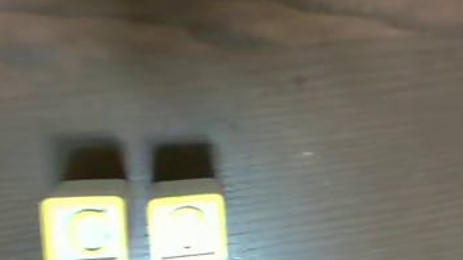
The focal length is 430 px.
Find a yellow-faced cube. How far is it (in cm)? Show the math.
Location: (84, 208)
Endpoints: (42, 227), (126, 222)
Apparent size = √((126 − 42)² + (227 − 222)²) = 84 px
Real size ≈ 3.2 cm
Depth = focal length × real size / apparent size = 430 × 3.2 / 84 = 16.4 cm
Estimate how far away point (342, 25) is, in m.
0.201
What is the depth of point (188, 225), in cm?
17.4
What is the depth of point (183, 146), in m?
0.198
